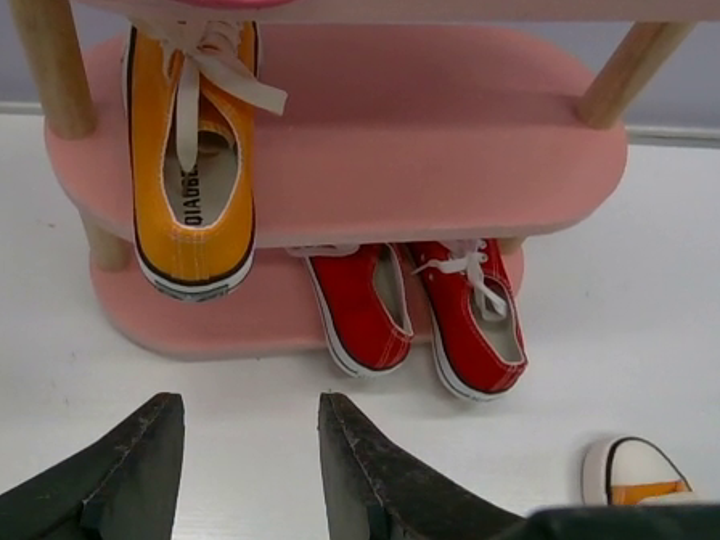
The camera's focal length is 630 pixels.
**Question:** Say someone nudges the shoe seen at (479, 341) straight toward the middle of the picture. Would it slide left or right?
**Answer:** left

**Question:** Would moving the gripper leftward in the image take it from the shoe seen at (479, 341) toward the red sneaker seen at (357, 280)?
**Answer:** yes

**Question:** Answer true or false: in the wrist camera view, the gripper is to the left of the red sneaker seen at (357, 280).
**Answer:** true

